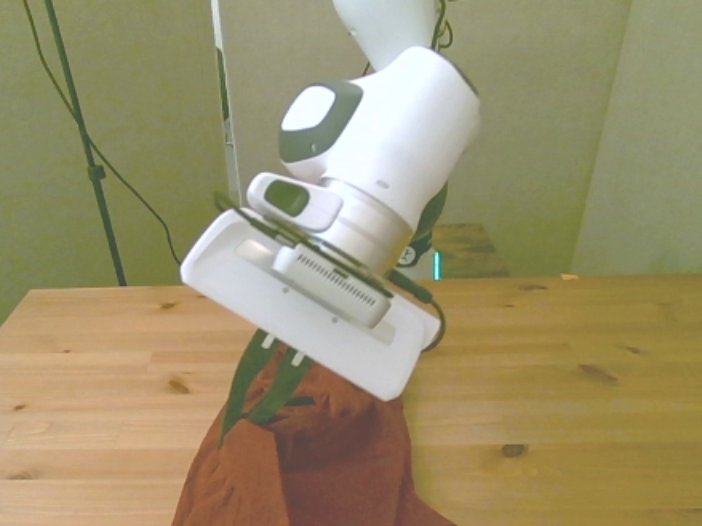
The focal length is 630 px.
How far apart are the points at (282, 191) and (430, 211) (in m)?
0.187
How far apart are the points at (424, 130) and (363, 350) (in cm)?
17.5
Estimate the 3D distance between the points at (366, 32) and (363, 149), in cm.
25.5
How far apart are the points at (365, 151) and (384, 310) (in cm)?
12.5
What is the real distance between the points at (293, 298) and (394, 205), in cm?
10.5
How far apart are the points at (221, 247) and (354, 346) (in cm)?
13.0
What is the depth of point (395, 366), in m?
0.506
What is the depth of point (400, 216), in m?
0.492
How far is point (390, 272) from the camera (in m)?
0.514
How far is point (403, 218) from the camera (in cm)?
49.1
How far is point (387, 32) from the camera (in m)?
0.653
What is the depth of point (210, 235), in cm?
47.8
